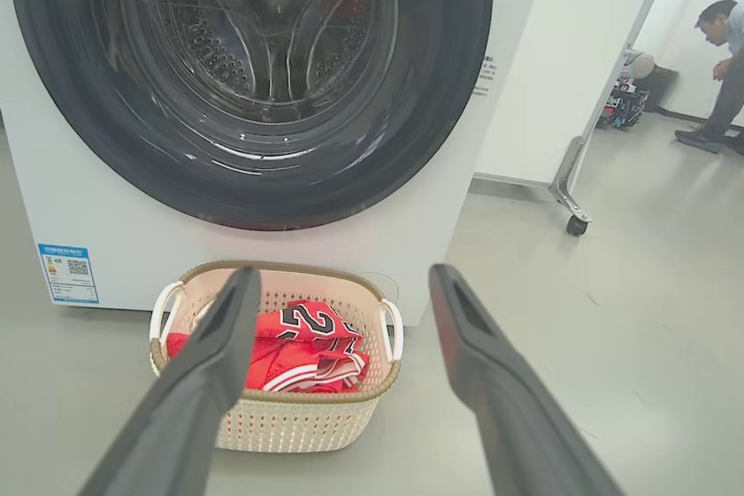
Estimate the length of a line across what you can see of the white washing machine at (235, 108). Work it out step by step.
True size ≈ 60.2 cm
Edge pixels: (2, 108), (493, 108)
Size in the image = 493 - 2 = 491 px
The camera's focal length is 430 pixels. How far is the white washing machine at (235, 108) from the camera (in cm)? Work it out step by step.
Distance = focal length · true size / size in the image = 430 · 60.2 / 491 = 52.7 cm
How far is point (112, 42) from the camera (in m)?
0.479
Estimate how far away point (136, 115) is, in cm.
51.0
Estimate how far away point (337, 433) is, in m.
0.535
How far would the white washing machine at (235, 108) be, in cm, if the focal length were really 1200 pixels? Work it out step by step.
Distance = focal length · true size / size in the image = 1200 · 60.2 / 491 = 147.1 cm
